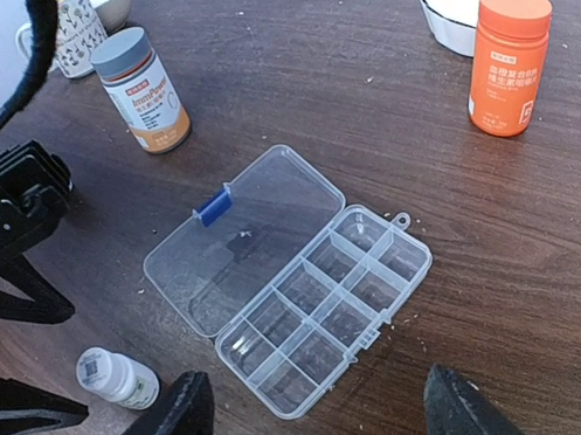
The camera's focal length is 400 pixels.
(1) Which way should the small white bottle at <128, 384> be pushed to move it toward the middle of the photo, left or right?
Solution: right
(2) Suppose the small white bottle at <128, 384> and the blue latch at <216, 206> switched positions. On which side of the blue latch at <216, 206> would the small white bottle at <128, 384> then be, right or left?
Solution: right
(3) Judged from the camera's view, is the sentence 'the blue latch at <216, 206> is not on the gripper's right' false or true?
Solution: true
